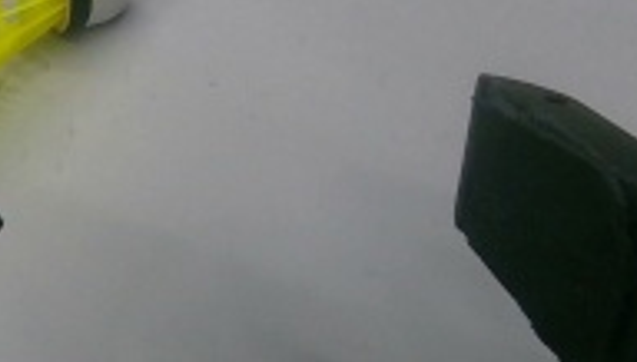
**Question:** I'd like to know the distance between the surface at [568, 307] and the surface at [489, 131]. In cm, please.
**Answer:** 2.3

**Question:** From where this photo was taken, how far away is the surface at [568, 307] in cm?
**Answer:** 9.0

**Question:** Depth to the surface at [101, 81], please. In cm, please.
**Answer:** 17.4

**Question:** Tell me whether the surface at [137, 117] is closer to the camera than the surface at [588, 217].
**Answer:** no

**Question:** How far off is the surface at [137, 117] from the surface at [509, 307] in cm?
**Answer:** 8.7

